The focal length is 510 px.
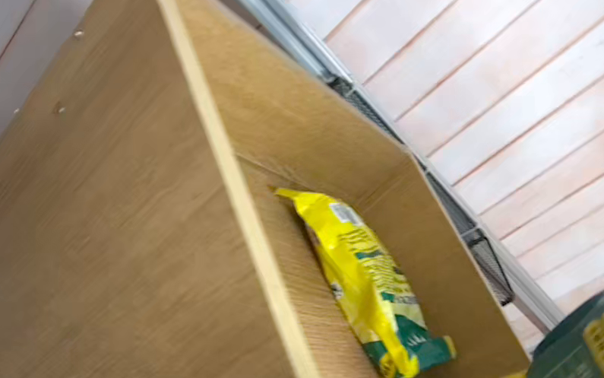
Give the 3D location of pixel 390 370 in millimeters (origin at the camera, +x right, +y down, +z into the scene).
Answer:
(60, 119, 353)

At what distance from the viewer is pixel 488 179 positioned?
0.725 metres

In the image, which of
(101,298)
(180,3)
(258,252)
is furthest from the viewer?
(180,3)

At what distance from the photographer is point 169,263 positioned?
7.63 inches

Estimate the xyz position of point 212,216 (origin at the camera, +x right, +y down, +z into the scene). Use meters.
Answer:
(-0.034, 0.010, 0.186)

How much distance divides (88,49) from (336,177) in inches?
8.78

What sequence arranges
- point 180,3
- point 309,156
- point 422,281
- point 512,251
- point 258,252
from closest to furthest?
point 258,252, point 180,3, point 309,156, point 422,281, point 512,251

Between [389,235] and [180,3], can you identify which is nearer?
[180,3]

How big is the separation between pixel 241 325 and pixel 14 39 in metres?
0.517

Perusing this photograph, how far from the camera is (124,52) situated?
0.785 feet

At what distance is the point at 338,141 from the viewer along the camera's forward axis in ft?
1.288

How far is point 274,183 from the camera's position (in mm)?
383

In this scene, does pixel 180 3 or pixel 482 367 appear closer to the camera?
pixel 180 3

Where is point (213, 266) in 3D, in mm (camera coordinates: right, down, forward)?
(-33, 27, 180)

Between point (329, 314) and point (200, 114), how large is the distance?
0.629 ft

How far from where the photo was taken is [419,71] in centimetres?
62.6

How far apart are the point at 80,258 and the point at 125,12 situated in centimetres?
11.1

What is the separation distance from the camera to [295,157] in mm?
384

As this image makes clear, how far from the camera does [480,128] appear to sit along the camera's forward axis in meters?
0.678

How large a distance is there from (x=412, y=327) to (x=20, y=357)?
26.1cm

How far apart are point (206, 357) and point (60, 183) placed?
0.132 meters

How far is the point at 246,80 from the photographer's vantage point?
0.312 metres

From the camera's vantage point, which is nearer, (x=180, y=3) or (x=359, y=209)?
(x=180, y=3)
